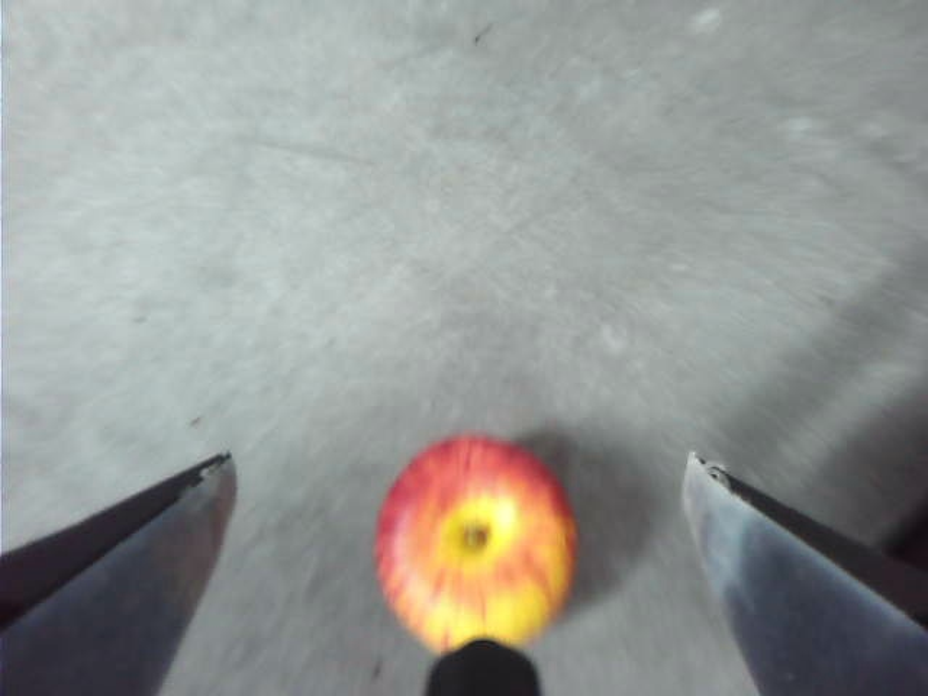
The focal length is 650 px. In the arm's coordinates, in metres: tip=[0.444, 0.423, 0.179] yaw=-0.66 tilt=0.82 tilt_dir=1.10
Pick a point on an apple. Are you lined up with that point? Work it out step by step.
Apple: pixel (474, 550)
Where the gripper would land, going straight down: (522, 533)
Gap right in the image ≈ -0.016 m
Gap up in the image ≈ -0.006 m
Image right, in the arm's axes = (cos(yaw), sin(yaw)) = (cos(-0.66), sin(-0.66)) = (0.790, -0.613)
Image up, in the arm's axes = (-sin(yaw), cos(yaw)) = (0.613, 0.790)
Move = gap right * image right + gap up * image up = -0.016 * (0.790, -0.613) + (-0.006) * (0.613, 0.790) = (-0.016, 0.005) m
Target = tip + move = (0.444, 0.423) + (-0.016, 0.005) = (0.428, 0.428) m
Length of the move = sqrt((-0.016)^2 + 0.005^2) = 0.017 m
Lined up (within 0.02 m)? 0.017 < 0.02, so yes
